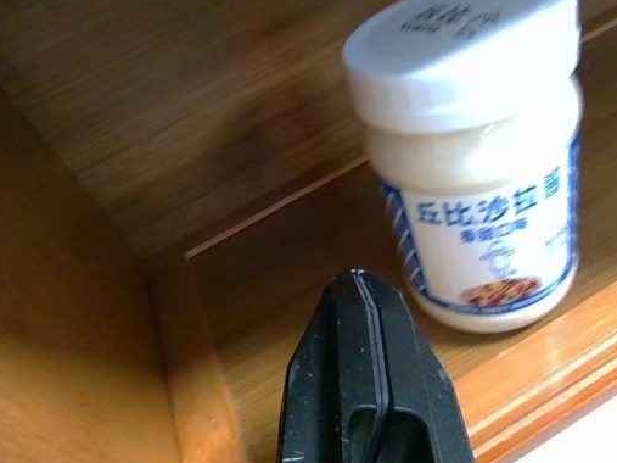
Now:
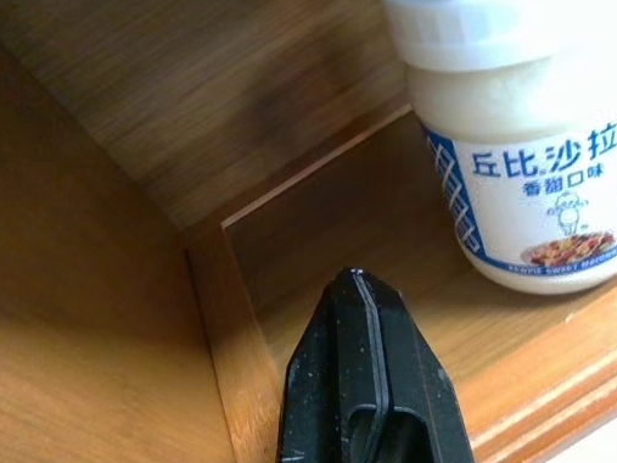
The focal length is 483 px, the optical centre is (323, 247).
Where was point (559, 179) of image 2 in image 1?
[490, 229]
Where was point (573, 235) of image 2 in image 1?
[504, 279]
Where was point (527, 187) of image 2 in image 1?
[464, 234]
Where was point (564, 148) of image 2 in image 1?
[494, 202]
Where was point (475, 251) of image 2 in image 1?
[420, 291]
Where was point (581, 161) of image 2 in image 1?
[508, 215]
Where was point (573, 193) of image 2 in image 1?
[503, 242]
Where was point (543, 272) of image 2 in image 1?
[478, 311]
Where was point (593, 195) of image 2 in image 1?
[519, 245]
